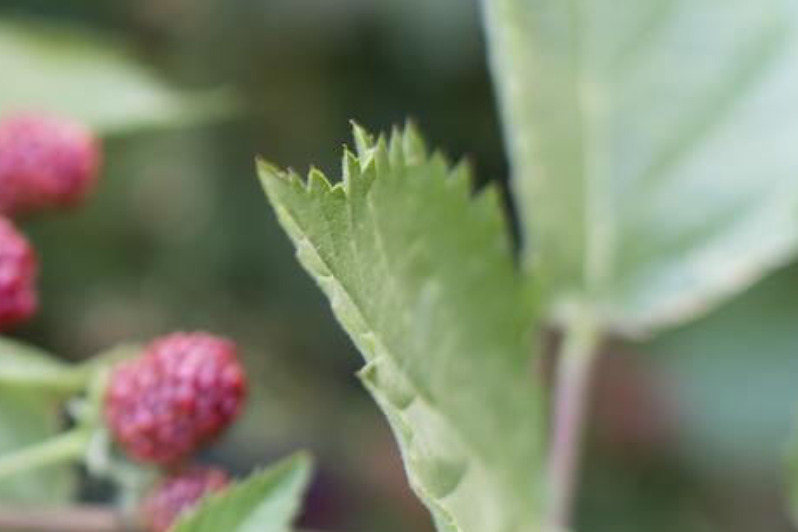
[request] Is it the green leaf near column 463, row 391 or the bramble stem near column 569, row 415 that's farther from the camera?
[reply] the bramble stem
